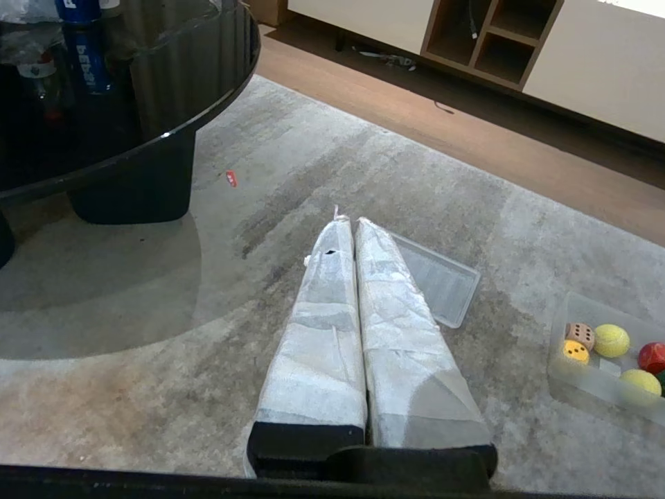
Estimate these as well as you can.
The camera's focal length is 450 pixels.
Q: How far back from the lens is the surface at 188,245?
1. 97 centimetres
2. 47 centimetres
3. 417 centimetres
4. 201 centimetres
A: 1.
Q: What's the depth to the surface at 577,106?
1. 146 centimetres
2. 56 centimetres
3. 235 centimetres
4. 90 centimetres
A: 1.
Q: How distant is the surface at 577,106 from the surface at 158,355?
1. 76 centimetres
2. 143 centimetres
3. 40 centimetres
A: 2.
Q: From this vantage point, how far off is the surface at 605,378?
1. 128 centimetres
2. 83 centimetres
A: 2.
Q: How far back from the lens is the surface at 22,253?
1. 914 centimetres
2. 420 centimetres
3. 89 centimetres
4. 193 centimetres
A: 3.
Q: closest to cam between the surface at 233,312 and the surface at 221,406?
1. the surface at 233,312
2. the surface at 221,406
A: 2.
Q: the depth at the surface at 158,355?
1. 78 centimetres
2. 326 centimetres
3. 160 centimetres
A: 1.
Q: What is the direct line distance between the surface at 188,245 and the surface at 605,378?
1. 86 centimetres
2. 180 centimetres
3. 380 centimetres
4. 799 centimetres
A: 1.
